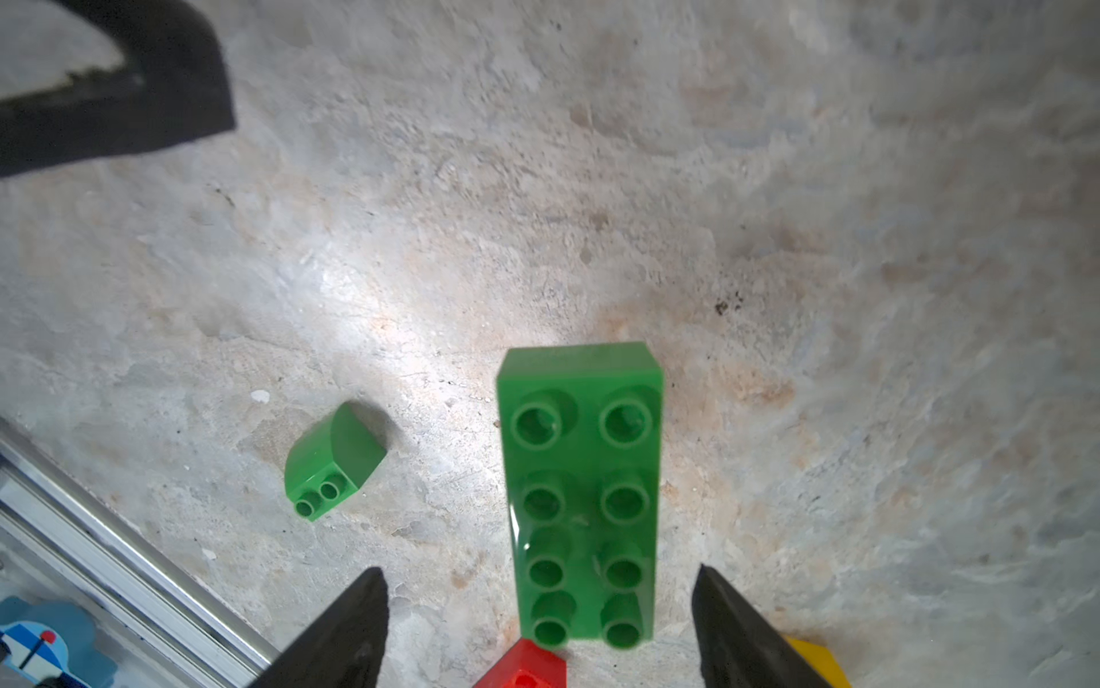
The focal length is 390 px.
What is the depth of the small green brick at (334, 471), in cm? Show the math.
Real span: about 3.5 cm
Endpoints: (305, 435), (352, 493)
Span in the image = sqrt((352 - 305)^2 + (493 - 435)^2) = 75 px
Distance = focal length * real span / span in the image = 390 * 3.5 / 75 = 18.2 cm
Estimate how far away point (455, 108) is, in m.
0.147
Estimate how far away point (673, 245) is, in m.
0.155
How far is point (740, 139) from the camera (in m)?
0.142
